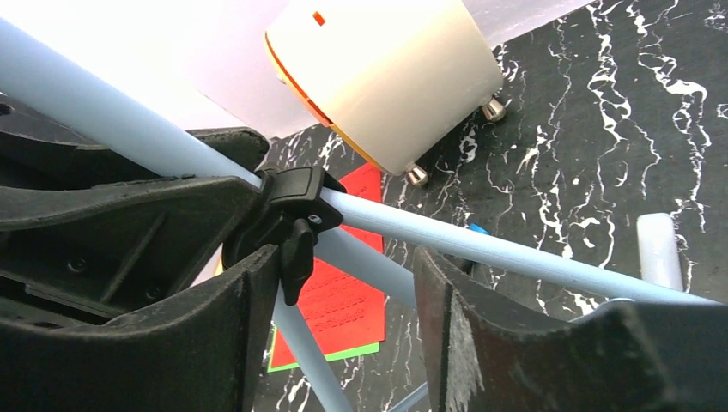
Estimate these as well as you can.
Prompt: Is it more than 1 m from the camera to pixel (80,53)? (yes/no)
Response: no

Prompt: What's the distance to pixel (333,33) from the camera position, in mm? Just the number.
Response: 353

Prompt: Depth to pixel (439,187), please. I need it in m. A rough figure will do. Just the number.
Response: 0.49

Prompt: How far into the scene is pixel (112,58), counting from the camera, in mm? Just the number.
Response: 737

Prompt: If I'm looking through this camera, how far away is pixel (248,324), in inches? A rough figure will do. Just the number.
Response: 4

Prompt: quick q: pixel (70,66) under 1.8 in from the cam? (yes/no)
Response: no

